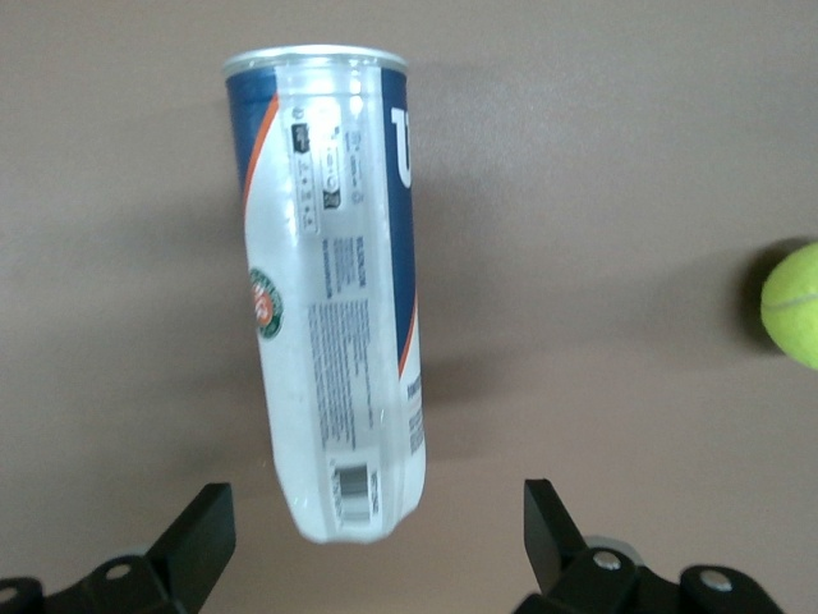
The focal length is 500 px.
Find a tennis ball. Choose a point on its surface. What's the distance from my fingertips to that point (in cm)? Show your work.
Where the fingertips would meet: pixel (379, 489), depth ≈ 16.4 cm
Tennis ball: pixel (790, 287), depth ≈ 23.7 cm
Forward = object depth − fingertip depth = 23.7 − 16.4 = 7.3 cm
Right of the fingertips ≈ 19.4 cm
Down from the fingertips ≈ -7.0 cm
Straight-line distance = √(forward² + right² + down²) = √(7.3² + 19.4² + (-7.0)²) = 21.9 cm
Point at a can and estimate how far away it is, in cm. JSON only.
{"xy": [320, 115], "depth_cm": 17.9}
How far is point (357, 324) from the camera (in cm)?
20.0
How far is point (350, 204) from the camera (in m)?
0.188
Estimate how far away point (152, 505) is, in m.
0.299
